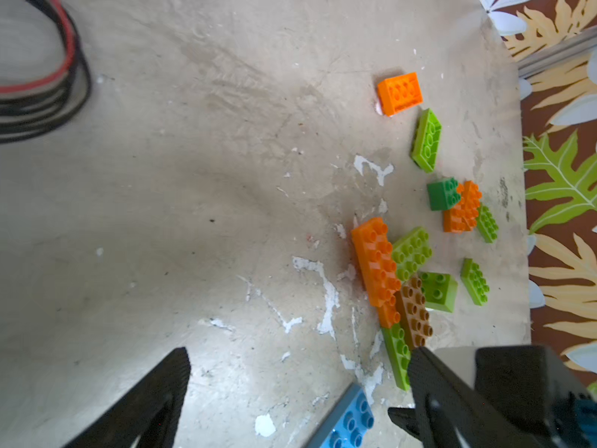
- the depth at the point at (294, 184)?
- 0.185 m
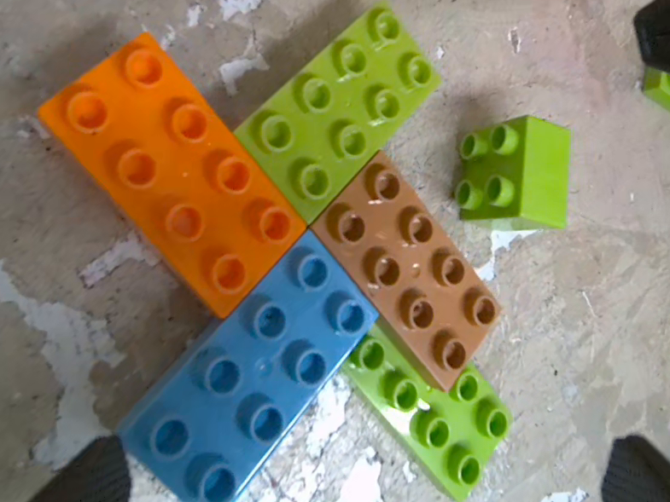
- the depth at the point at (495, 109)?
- 0.210 m
